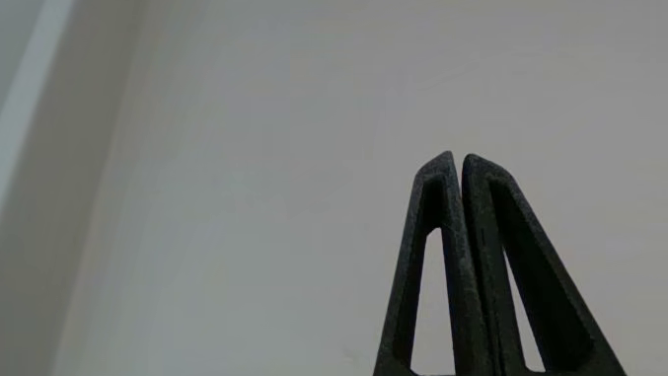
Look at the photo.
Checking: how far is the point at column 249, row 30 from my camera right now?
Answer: Roughly 37.7 centimeters from the viewpoint.
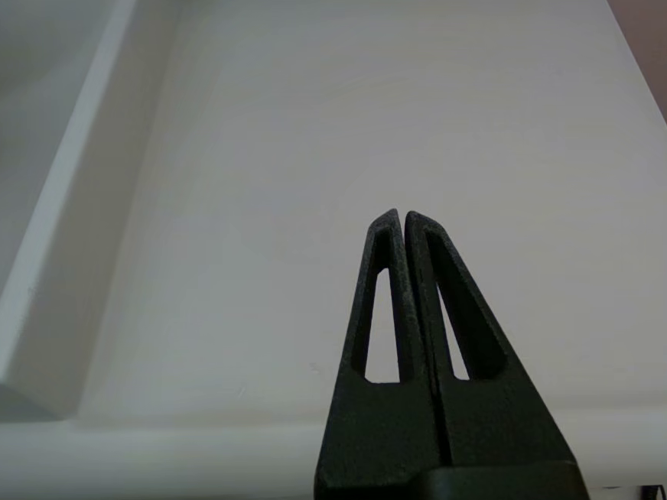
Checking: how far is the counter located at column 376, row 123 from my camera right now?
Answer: Roughly 35.7 centimeters from the viewpoint.
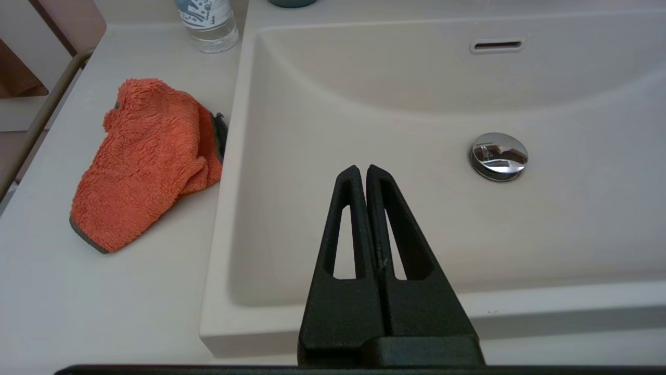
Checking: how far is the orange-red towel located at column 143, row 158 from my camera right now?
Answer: Roughly 29.4 centimeters from the viewpoint.
